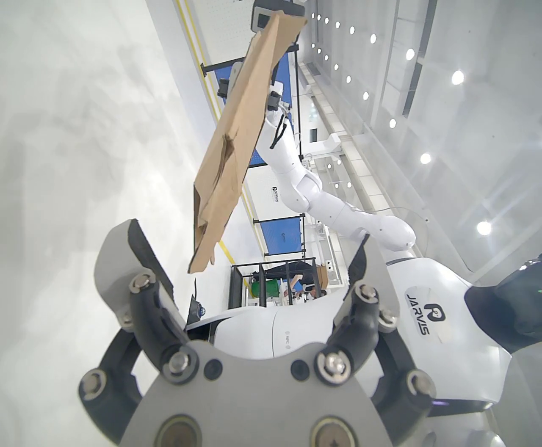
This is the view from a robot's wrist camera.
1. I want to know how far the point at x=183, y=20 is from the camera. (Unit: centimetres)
About 203.4 centimetres.
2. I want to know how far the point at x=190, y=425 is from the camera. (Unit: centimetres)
About 4.5 centimetres.
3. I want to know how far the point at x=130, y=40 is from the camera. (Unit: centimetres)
About 31.6 centimetres.
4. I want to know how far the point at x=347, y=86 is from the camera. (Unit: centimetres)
About 518.7 centimetres.
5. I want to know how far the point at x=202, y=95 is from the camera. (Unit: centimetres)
About 235.9 centimetres.
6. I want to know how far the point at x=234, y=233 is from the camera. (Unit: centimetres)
About 295.0 centimetres.
